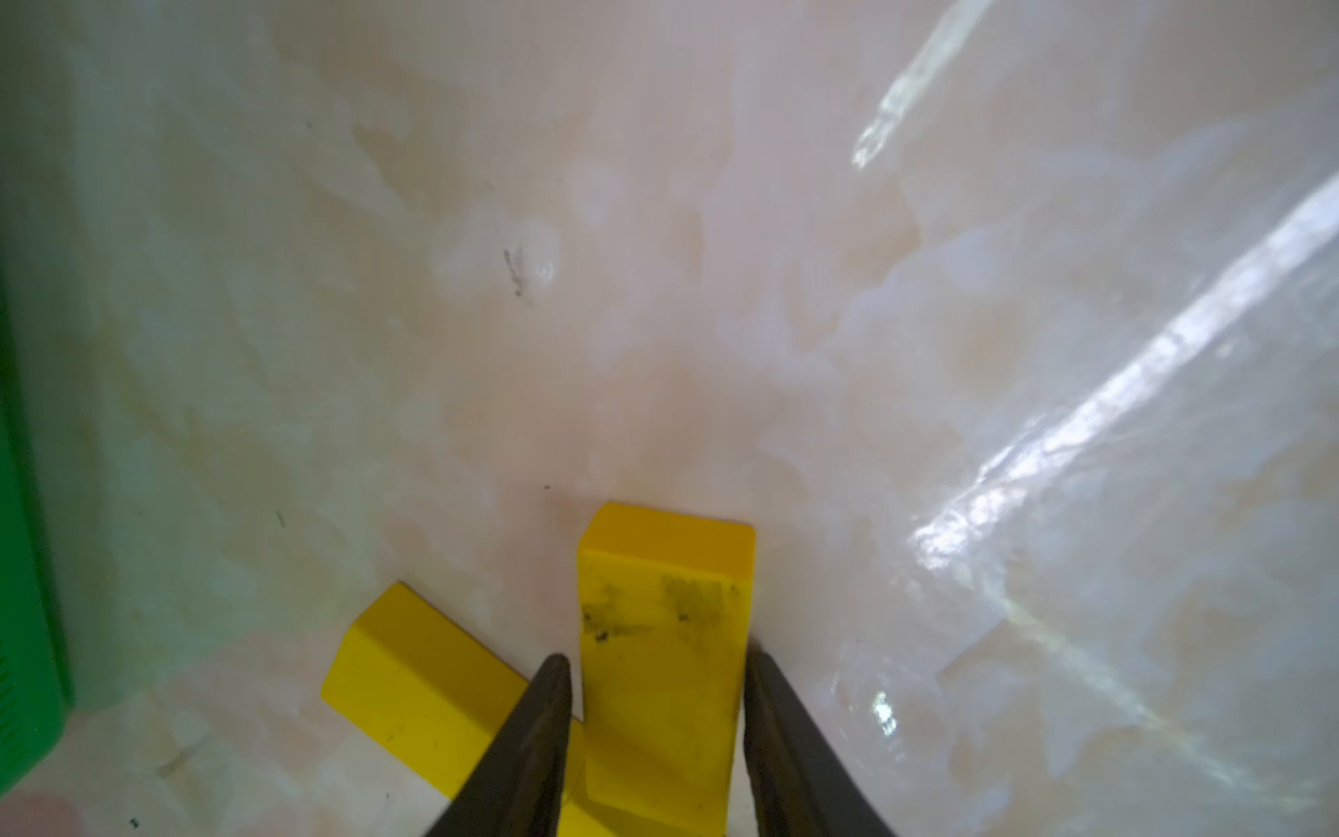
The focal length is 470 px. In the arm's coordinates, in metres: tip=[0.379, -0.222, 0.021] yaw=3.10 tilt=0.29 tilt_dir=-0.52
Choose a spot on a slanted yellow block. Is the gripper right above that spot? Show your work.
Slanted yellow block: at (663, 579)
Spot straight below the gripper: (662, 675)
Error right in the image ≈ 0.003 m
Error up in the image ≈ 0.028 m
Image right, in the arm's axes = (cos(yaw), sin(yaw)) = (cos(3.10), sin(3.10)) = (-0.999, 0.042)
Image up, in the arm's axes = (-sin(yaw), cos(yaw)) = (-0.042, -0.999)
Move = error right * image right + error up * image up = 0.003 * (-0.999, 0.042) + 0.028 * (-0.042, -0.999) = (-0.004, -0.028) m
New position = tip + move = (0.379, -0.222) + (-0.004, -0.028) = (0.375, -0.250) m
Distance to move = sqrt((-0.004)^2 + (-0.028)^2) = 0.028 m
Lined up (within 0.02 m)? 0.028 >= 0.02, so no
